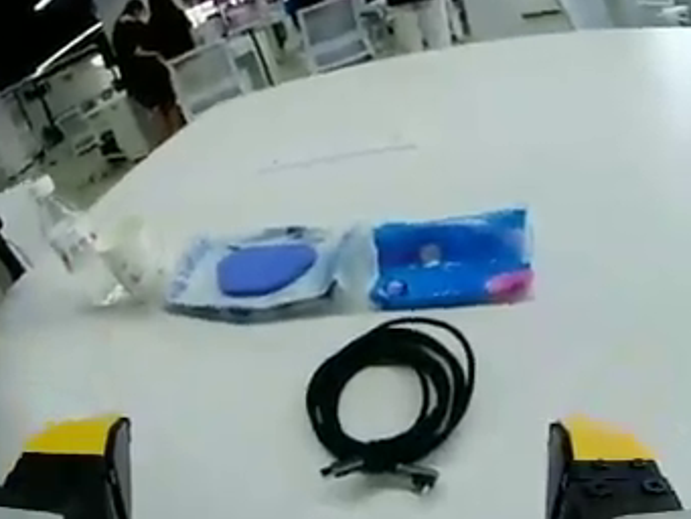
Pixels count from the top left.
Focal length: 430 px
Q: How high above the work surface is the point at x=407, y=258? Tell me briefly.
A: It's 0.6 inches up.
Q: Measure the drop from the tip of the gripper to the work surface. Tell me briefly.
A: The drop is 4.8 inches.
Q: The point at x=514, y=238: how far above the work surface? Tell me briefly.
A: Its height is 0.9 inches.
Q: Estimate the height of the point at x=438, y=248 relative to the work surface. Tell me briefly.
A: It's 0.7 inches up.
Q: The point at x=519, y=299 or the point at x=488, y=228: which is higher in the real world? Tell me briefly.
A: It's the point at x=488, y=228.
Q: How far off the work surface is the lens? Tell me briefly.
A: The camera is at 9.3 inches.
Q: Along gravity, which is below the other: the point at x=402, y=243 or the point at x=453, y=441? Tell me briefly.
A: The point at x=453, y=441 is lower.
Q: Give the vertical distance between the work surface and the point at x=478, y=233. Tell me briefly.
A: Its height is 1.0 inches.
